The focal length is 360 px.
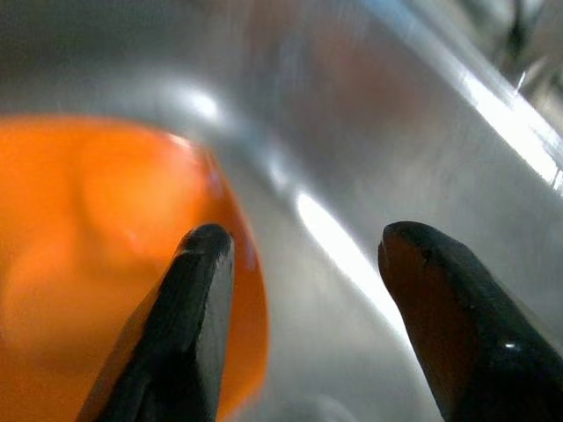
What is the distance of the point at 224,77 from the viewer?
0.303m

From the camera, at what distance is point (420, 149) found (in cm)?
25.2

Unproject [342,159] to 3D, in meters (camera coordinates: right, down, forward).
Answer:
(0.051, -0.038, 0.290)

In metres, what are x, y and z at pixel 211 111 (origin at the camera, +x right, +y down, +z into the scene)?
(-0.061, -0.084, 0.313)

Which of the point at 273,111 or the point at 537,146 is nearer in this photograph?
the point at 537,146

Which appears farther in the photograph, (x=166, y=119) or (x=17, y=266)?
(x=166, y=119)

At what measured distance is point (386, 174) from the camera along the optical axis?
276 millimetres

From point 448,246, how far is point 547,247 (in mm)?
206

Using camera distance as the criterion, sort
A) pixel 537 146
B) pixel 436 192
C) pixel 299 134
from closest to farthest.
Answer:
1. pixel 537 146
2. pixel 436 192
3. pixel 299 134

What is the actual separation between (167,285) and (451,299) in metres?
0.055

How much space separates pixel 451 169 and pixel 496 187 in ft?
0.100

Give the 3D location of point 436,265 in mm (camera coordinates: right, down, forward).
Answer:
(33, 13, 74)

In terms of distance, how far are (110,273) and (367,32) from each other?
0.785 feet

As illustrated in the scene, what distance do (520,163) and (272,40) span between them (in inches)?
7.64

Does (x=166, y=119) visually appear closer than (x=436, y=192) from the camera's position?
No

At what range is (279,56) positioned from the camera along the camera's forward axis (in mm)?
276

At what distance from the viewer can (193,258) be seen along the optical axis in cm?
7.7

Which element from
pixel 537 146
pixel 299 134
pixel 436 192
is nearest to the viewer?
pixel 537 146

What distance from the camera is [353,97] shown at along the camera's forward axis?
0.261 meters

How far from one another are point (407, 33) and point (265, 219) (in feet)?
0.572

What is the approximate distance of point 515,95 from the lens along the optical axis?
0.216 metres

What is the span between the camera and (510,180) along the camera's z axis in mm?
229

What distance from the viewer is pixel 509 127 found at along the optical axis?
0.720ft
